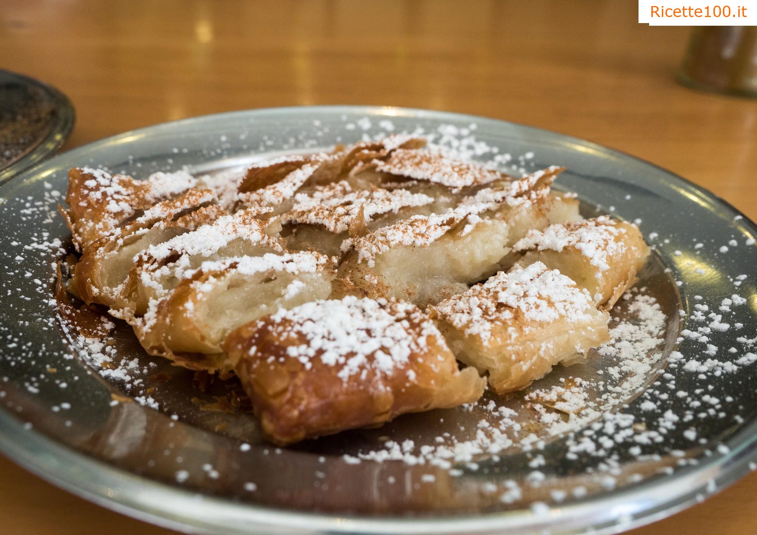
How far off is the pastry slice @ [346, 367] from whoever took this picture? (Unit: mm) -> About 245mm.
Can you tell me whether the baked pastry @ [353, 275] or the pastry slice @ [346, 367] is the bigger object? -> The baked pastry is bigger.
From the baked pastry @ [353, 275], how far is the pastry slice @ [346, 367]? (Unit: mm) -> It's about 55mm.
